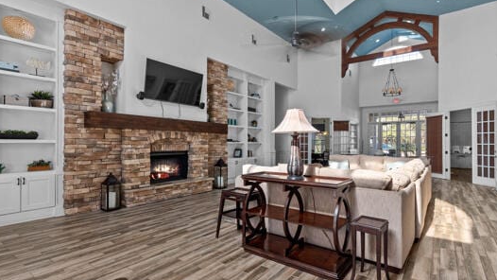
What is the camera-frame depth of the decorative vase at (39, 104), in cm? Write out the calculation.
Opposite edges: (29, 102), (53, 104)
True size parallel to the image plane ≈ 34.2 cm
Size in the image = √((53 - 29)² + (104 - 102)²) = 24 px
Focal length ≈ 260 px
Distance = focal length × true size / size in the image = 260 × 34.2 / 24 = 370.5 cm
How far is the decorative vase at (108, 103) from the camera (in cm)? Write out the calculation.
Opposite edges: (108, 92), (107, 112)
True size parallel to the image plane ≈ 34.3 cm
Size in the image = √((108 - 107)² + (112 - 92)²) = 20 px
Distance = focal length × true size / size in the image = 260 × 34.3 / 20 = 445.9 cm
